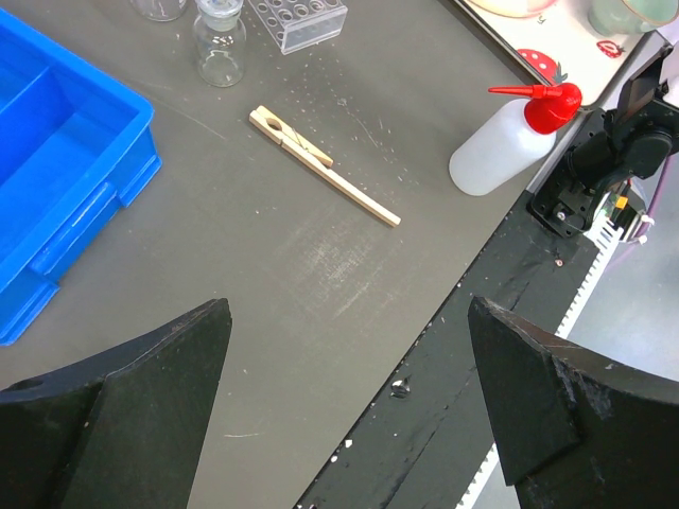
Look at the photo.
The white squeeze bottle — left of the gripper or not? no
The blue divided bin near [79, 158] — left of the gripper or not? yes
Please estimate how far the blue divided bin lies ahead of the gripper tips along its pointing axis. Answer in cm. Use a full sentence. Counting only the direction the gripper points, the blue divided bin is ahead of the jaw tips by 20.5 centimetres.
Looking down the gripper's axis, how far ahead of the tips is the white squeeze bottle? Answer in cm. Use a full sentence. The approach-axis offset between the TCP and the white squeeze bottle is 23.1 centimetres.
